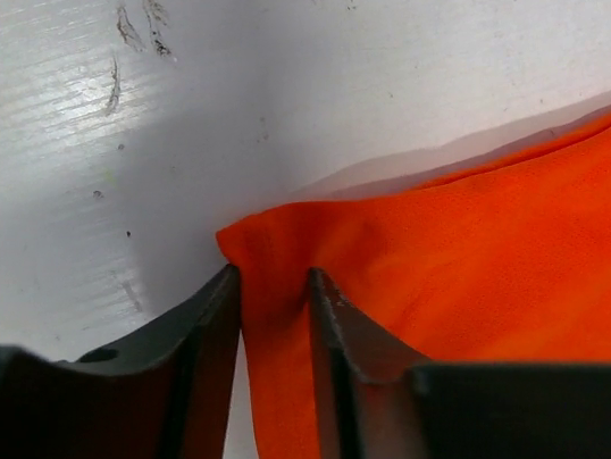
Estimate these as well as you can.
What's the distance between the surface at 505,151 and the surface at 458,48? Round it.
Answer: 4 cm
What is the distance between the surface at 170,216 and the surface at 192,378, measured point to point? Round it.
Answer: 8 cm
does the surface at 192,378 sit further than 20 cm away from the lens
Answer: No
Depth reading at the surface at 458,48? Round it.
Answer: 15 cm
